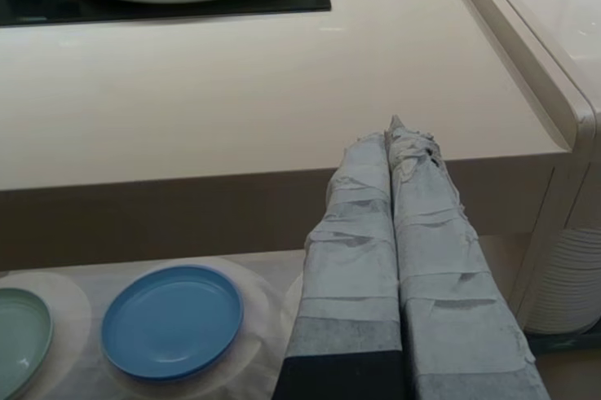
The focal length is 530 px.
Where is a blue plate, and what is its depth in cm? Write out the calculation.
Pixel: (174, 316)
Endpoints: (102, 346), (242, 300)
Apparent size = √((242 − 102)² + (346 − 300)²) = 147 px
Physical size ≈ 19.2 cm
Depth = focal length × physical size ÷ apparent size = 530 × 19.2 ÷ 147 = 69.2 cm
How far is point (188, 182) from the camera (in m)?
0.375
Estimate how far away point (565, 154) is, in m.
0.390
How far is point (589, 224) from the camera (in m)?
0.459
